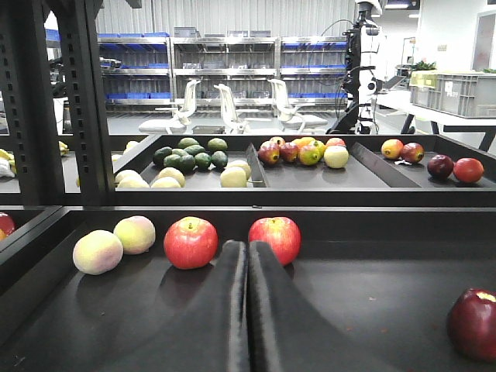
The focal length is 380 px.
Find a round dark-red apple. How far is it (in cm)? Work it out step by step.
Pixel: (190, 240)
Opposite edges: (163, 242), (218, 242)
Size in the image = 218 - 163 = 55 px
Physical size ~ 9.7 cm
Distance from the camera = focal length * physical size / size in the image = 380 * 9.7 / 55 = 67.0 cm
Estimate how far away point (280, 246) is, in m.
0.676
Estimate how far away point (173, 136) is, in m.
1.581
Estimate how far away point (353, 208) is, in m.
0.808
